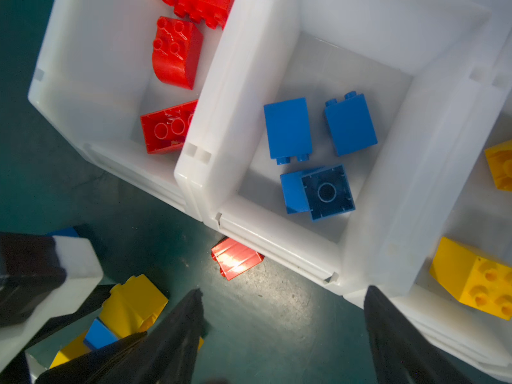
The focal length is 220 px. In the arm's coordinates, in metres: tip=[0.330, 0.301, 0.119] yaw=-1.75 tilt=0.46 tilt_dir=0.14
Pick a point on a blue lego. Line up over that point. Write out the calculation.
Blue lego: at (286, 115)
Where the gripper would land: (288, 250)
Gap right in the picture ≈ -0.002 m
Gap up in the picture ≈ 0.093 m
Picture right, in the arm's axes = (cos(yaw), sin(yaw)) = (cos(-1.75), sin(-1.75)) = (-0.178, -0.984)
Picture up, in the arm's axes = (-sin(yaw), cos(yaw)) = (0.984, -0.178)
Move = gap right × picture right + gap up × picture up = -0.002 × (-0.178, -0.984) + 0.093 × (0.984, -0.178) = (0.092, -0.015) m
Target = tip + move = (0.330, 0.301) + (0.092, -0.015) = (0.422, 0.286) m
Length of the move = √(0.092² + (-0.015)²) = 0.093 m
Lined up before moving (within 0.02 m)? 0.093 ≥ 0.02, so no
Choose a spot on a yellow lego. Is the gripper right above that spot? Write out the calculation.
Yellow lego: at (483, 283)
Where the gripper would land: (288, 250)
Gap right in the picture ≈ 0.128 m
Gap up in the picture ≈ -0.015 m
Picture right, in the arm's axes = (cos(yaw), sin(yaw)) = (cos(-1.75), sin(-1.75)) = (-0.178, -0.984)
Picture up, in the arm's axes = (-sin(yaw), cos(yaw)) = (0.984, -0.178)
Move = gap right × picture right + gap up × picture up = 0.128 × (-0.178, -0.984) + (-0.015) × (0.984, -0.178) = (-0.038, -0.123) m
Target = tip + move = (0.330, 0.301) + (-0.038, -0.123) = (0.292, 0.178) m
Length of the move = √((-0.038)² + (-0.123)²) = 0.129 m
Lined up (within 0.02 m)? 0.129 ≥ 0.02, so no
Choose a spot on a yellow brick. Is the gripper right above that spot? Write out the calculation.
Yellow brick: at (135, 304)
Where the gripper would land: (288, 250)
Gap right in the picture ≈ -0.146 m
Gap up in the picture ≈ -0.063 m
Picture right, in the arm's axes = (cos(yaw), sin(yaw)) = (cos(-1.75), sin(-1.75)) = (-0.178, -0.984)
Picture up, in the arm's axes = (-sin(yaw), cos(yaw)) = (0.984, -0.178)
Move = gap right × picture right + gap up × picture up = -0.146 × (-0.178, -0.984) + (-0.063) × (0.984, -0.178) = (-0.036, 0.155) m
Target = tip + move = (0.330, 0.301) + (-0.036, 0.155) = (0.294, 0.456) m
Length of the move = √((-0.036)² + 0.155²) = 0.159 m
Lined up (within 0.02 m)? 0.159 ≥ 0.02, so no
